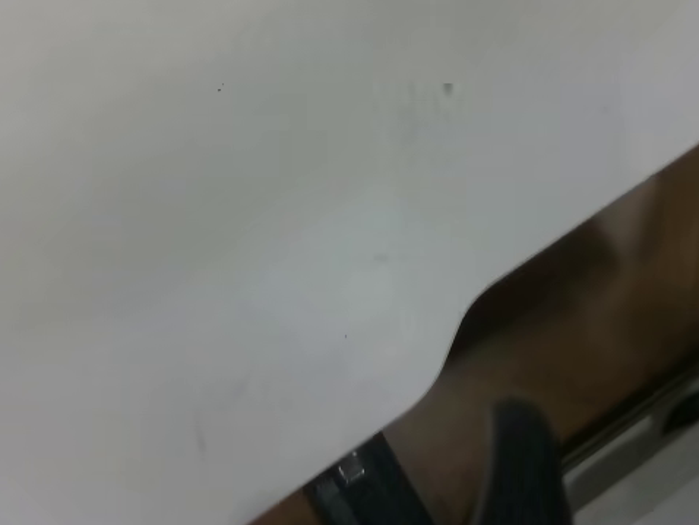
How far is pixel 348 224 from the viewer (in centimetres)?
40.2

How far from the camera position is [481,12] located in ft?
1.390

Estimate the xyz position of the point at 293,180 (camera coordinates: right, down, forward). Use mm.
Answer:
(-25, -37, 406)

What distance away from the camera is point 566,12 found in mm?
425

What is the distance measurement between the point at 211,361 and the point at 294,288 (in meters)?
0.048

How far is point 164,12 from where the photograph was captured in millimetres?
422

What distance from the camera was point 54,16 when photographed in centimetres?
42.2

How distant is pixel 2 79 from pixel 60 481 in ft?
0.596

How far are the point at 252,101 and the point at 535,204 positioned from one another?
0.453 ft

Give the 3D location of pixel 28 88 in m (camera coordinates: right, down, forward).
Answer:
(-0.145, -0.079, 0.414)

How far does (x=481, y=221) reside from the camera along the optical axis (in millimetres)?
403

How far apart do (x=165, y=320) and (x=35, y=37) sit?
14.7cm

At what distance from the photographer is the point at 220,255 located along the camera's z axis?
0.398m

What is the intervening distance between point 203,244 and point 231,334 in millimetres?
42

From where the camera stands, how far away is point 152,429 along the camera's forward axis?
0.383m

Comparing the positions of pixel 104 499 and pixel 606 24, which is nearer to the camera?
pixel 104 499

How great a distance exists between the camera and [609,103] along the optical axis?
0.416m

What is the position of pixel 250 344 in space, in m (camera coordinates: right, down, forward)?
(-0.043, 0.036, 0.390)

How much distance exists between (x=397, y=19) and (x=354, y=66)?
0.031 metres
